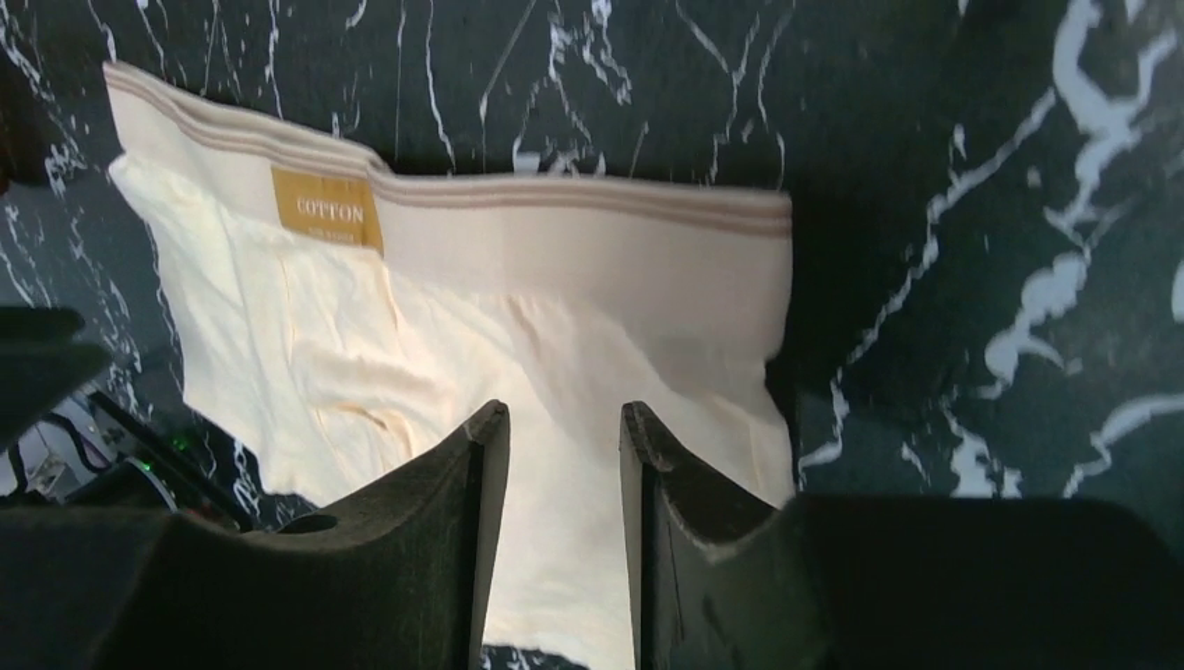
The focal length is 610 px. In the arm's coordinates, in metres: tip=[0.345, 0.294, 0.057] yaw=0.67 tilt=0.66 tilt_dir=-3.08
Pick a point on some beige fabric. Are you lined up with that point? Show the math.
Beige fabric: at (568, 296)
Going straight down, the gripper lands at: (639, 343)
Offset right in the image ≈ -0.023 m
Offset up in the image ≈ 0.011 m
Image right, in the arm's axes = (cos(yaw), sin(yaw)) = (cos(0.67), sin(0.67)) = (0.784, 0.621)
Image up, in the arm's axes = (-sin(yaw), cos(yaw)) = (-0.621, 0.784)
Move = offset right × image right + offset up × image up = -0.023 × (0.784, 0.621) + 0.011 × (-0.621, 0.784) = (-0.025, -0.006) m
Target = tip + move = (0.345, 0.294) + (-0.025, -0.006) = (0.320, 0.288) m
Length of the move = √((-0.025)² + (-0.006)²) = 0.026 m
Lined up (within 0.02 m)? 0.026 ≥ 0.02, so no
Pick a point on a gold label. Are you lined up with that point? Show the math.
Gold label: at (323, 203)
Going straight down, the gripper lands at: (639, 343)
Offset right in the image ≈ -0.128 m
Offset up in the image ≈ 0.024 m
Image right, in the arm's axes = (cos(yaw), sin(yaw)) = (cos(0.67), sin(0.67)) = (0.784, 0.621)
Image up, in the arm's axes = (-sin(yaw), cos(yaw)) = (-0.621, 0.784)
Move = offset right × image right + offset up × image up = -0.128 × (0.784, 0.621) + 0.024 × (-0.621, 0.784) = (-0.115, -0.061) m
Target = tip + move = (0.345, 0.294) + (-0.115, -0.061) = (0.230, 0.233) m
Length of the move = √((-0.115)² + (-0.061)²) = 0.130 m
Lined up (within 0.02 m)? 0.130 ≥ 0.02, so no
